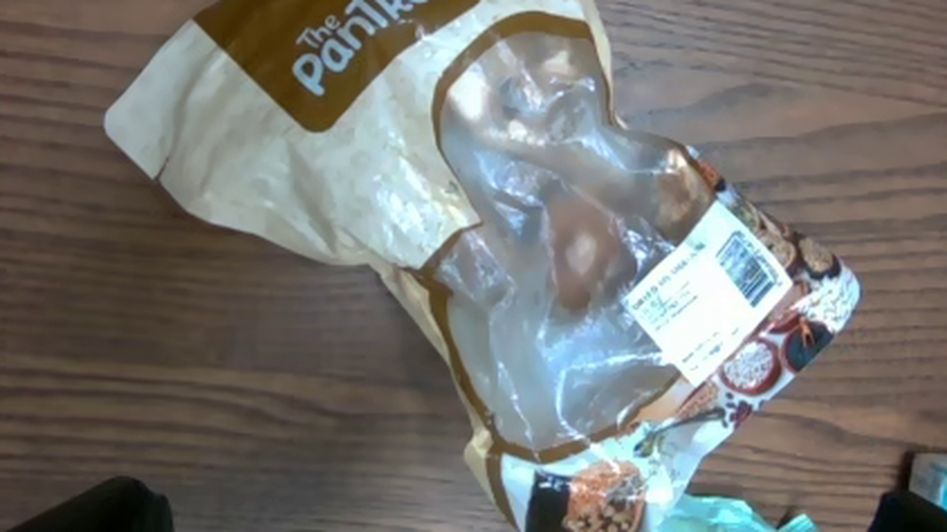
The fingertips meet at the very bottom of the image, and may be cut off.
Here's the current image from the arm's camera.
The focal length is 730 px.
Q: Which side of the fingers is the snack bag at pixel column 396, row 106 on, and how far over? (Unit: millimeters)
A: 31 millimeters left, approximately.
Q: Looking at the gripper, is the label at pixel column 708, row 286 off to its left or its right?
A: Right, judging by the image.
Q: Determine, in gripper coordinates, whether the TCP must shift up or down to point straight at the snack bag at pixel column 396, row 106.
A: Go up.
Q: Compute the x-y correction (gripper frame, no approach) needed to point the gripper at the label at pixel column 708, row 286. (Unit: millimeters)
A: Move 63 millimeters right and 36 millimeters down.
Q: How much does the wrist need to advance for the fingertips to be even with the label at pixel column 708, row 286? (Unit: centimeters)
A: 13.5 centimeters more.
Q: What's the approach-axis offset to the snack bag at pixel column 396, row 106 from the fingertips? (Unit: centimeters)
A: That'd be 12.9 centimeters.
